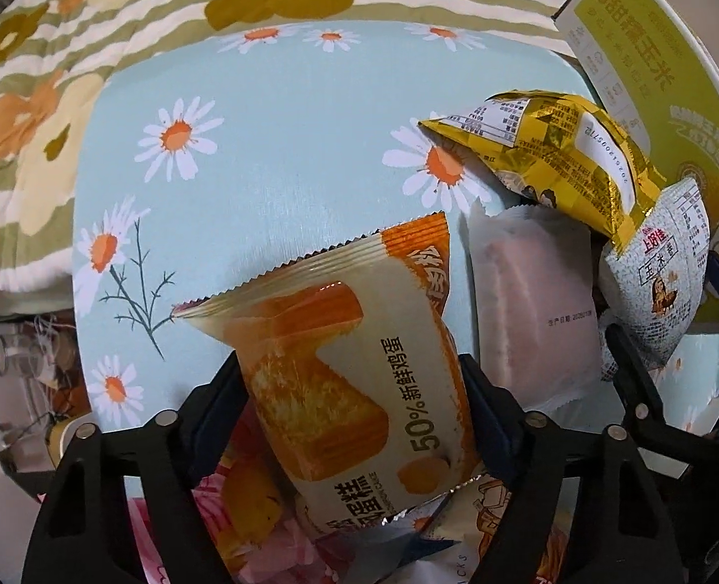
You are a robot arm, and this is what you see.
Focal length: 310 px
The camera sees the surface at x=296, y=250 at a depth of 135 millimeters.
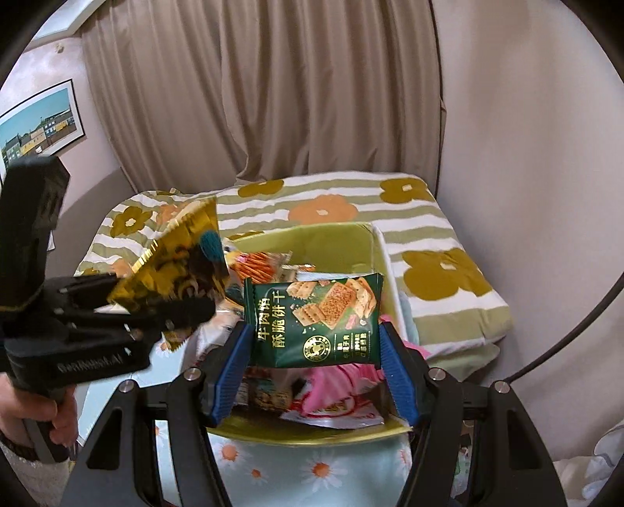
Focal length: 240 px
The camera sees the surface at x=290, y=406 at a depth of 250 millimeters.
